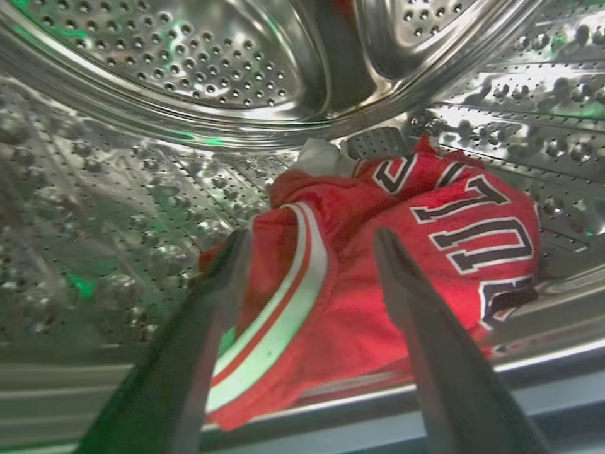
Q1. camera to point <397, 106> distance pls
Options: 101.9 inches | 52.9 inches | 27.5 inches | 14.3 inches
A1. 14.3 inches

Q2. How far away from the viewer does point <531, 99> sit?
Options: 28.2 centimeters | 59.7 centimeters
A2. 28.2 centimeters

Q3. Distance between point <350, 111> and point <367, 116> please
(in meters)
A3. 0.022 meters

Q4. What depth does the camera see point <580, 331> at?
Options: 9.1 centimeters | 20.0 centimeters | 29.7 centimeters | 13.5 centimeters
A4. 13.5 centimeters

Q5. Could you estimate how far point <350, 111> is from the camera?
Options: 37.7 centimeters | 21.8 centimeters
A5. 37.7 centimeters

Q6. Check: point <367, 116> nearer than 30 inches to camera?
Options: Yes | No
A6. Yes

